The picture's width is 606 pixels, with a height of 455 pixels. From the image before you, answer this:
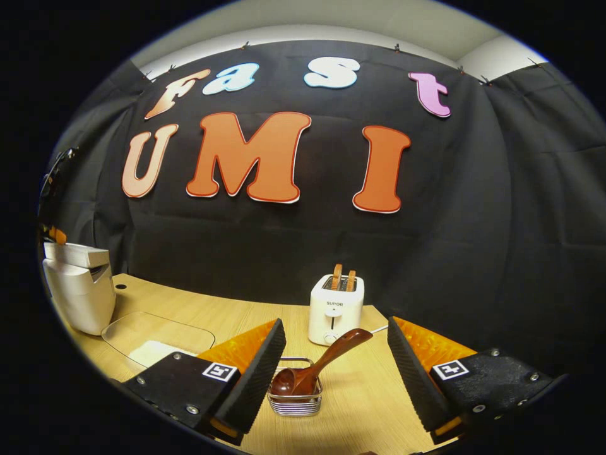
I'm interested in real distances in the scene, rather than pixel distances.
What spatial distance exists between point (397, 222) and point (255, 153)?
493mm

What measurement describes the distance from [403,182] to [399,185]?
2.1 cm

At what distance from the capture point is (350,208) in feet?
1.907

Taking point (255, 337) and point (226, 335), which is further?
point (226, 335)

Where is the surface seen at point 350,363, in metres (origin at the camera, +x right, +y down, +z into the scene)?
(0.086, 0.321, 0.323)

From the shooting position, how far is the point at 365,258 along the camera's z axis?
61.2 centimetres

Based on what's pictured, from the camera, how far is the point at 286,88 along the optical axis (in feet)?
1.718

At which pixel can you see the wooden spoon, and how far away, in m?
(299, 382), 0.179 m

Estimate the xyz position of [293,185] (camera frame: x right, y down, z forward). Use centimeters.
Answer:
(-3.0, -13.4, 56.1)

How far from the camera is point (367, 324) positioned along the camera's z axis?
505 millimetres

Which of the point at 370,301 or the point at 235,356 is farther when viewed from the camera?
the point at 370,301

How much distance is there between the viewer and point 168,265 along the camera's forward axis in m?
0.616

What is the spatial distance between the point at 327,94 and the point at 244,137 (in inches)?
12.23

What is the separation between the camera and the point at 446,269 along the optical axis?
54.3 centimetres

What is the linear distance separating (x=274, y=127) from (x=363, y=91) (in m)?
0.345

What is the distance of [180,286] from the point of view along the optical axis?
64.1 centimetres

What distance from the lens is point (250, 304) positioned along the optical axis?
0.636m

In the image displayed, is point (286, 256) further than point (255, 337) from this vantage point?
Yes
